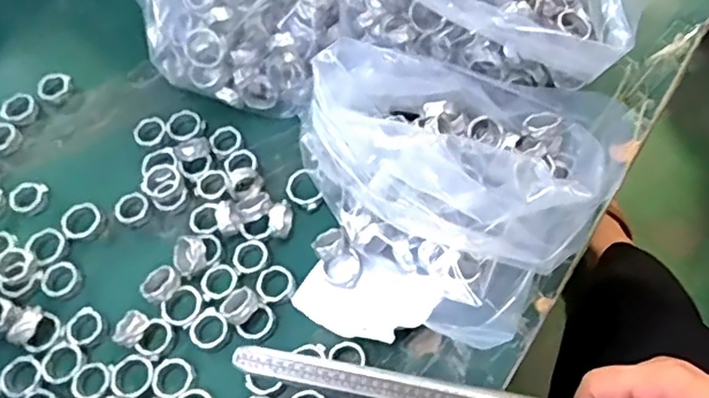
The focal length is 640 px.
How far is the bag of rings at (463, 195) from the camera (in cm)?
34.7
